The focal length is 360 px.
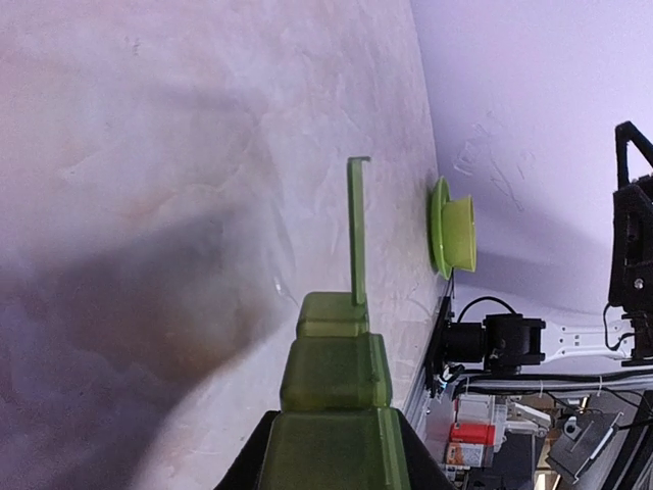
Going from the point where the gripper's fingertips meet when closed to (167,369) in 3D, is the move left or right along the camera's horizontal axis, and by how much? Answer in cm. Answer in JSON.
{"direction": "left", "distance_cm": 4.8}

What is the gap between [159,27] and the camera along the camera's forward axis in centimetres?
8.9

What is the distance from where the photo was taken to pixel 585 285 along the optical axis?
1.968 feet

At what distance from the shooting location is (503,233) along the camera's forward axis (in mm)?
642

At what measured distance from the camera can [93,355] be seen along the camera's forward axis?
7.3 cm

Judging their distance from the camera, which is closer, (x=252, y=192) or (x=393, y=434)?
(x=393, y=434)

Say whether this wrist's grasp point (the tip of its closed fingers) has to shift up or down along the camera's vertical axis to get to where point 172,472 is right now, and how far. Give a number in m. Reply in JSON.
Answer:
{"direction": "down", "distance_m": 0.019}

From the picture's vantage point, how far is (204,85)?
11.0 centimetres

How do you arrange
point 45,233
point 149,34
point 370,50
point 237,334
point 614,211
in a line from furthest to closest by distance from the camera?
point 370,50, point 614,211, point 237,334, point 149,34, point 45,233

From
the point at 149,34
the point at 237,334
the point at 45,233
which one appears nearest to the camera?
the point at 45,233

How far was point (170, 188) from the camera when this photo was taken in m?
0.098

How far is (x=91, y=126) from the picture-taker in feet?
0.240

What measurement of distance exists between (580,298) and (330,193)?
67.6cm

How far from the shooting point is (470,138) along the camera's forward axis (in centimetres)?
61.2

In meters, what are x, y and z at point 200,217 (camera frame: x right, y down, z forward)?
(-0.040, -0.009, 0.110)

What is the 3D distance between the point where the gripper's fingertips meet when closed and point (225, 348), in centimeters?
4.6

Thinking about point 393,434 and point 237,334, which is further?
point 237,334

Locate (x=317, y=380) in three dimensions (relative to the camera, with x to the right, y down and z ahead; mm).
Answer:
(-2, 29, 73)

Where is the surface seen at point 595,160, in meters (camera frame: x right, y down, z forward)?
(0.492, -0.156, 0.524)

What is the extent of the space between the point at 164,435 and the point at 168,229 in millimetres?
62

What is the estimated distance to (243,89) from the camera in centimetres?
12.9

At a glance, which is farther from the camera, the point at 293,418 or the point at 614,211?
the point at 614,211

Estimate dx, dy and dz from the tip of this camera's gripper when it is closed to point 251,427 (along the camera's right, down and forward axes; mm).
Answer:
(-31, 20, 32)

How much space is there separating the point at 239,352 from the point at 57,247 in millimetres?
75

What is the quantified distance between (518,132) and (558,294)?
33.5cm

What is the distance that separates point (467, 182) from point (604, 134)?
29.0 centimetres

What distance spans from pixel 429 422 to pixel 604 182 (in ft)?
1.731
